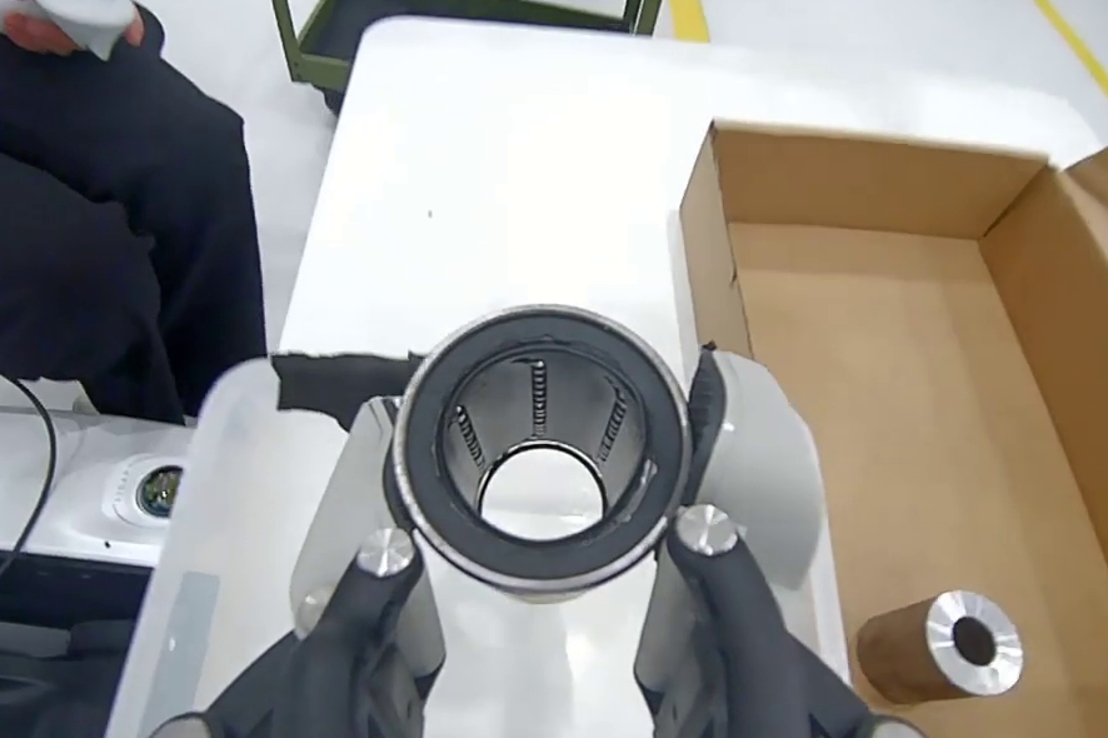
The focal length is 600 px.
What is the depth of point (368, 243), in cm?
34.6
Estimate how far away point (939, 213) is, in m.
0.366
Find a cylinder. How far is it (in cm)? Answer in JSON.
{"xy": [952, 646], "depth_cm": 21.4}
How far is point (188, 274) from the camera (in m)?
0.557
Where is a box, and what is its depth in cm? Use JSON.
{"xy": [1068, 398], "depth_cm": 31.3}
